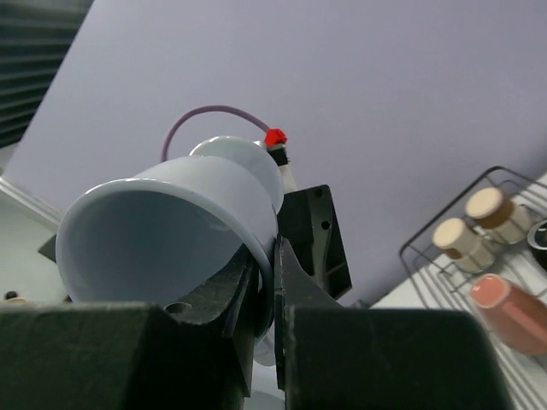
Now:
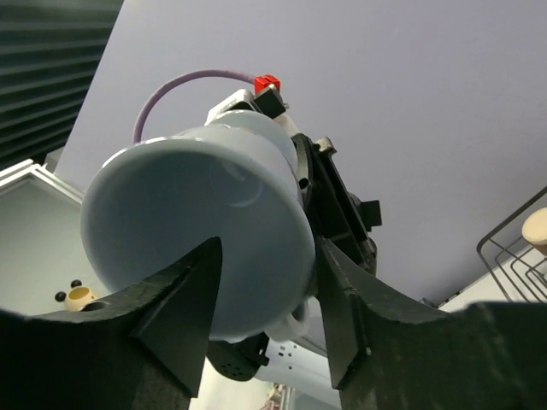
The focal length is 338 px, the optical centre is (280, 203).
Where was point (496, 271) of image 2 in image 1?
[415, 273]
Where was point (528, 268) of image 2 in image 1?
[439, 270]
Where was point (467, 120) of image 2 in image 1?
[391, 144]
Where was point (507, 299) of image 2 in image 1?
[422, 296]
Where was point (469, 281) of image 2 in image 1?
[396, 283]
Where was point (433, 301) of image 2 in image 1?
[368, 302]
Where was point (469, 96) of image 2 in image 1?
[392, 123]
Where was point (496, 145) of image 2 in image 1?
[414, 165]
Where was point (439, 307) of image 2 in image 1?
[370, 307]
